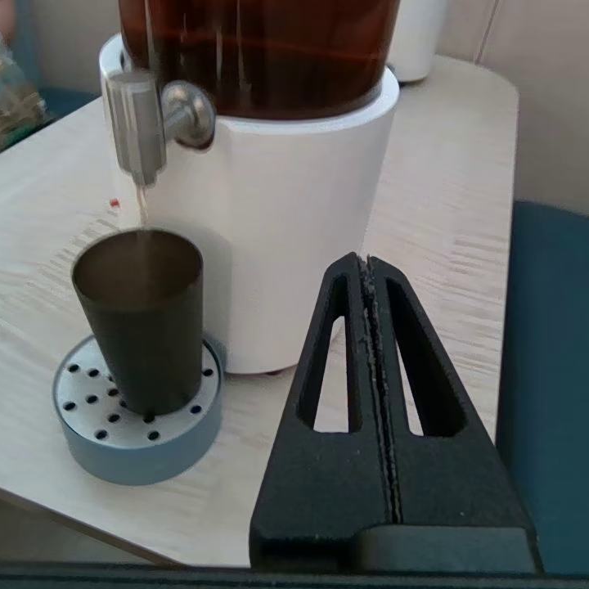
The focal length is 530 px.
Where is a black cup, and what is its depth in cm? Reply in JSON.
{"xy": [138, 268], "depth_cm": 33.7}
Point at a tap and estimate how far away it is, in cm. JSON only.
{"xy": [171, 115], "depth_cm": 29.4}
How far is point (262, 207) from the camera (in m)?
0.339
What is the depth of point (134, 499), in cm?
37.4
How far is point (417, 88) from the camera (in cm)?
100.1
